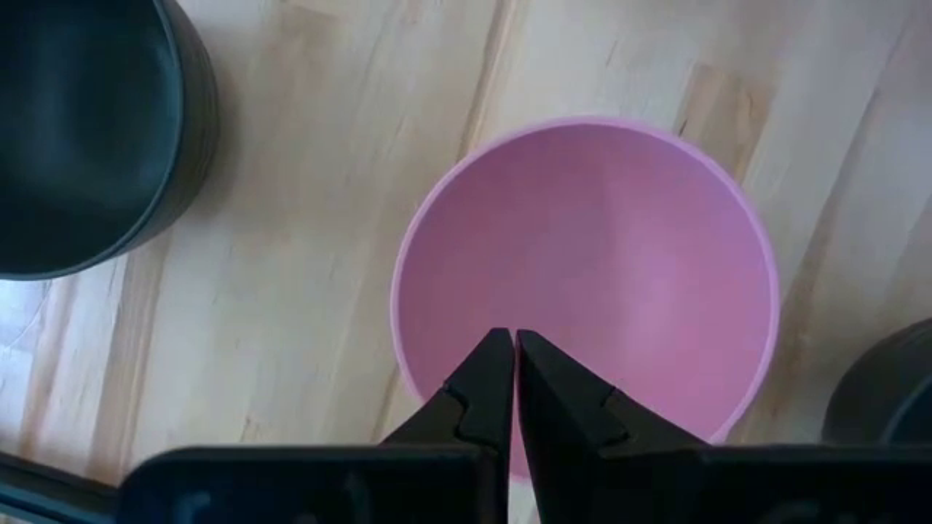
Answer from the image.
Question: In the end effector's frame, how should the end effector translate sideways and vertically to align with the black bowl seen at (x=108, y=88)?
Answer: The gripper should go 7.7 in to the left and 2.4 in up.

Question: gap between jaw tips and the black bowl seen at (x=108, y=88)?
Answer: My estimate: 10.2 in.

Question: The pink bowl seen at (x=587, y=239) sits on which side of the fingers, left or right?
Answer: Right.

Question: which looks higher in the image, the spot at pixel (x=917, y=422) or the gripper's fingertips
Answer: The gripper's fingertips are higher in the image.

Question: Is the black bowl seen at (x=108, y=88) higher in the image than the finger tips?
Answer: Yes.

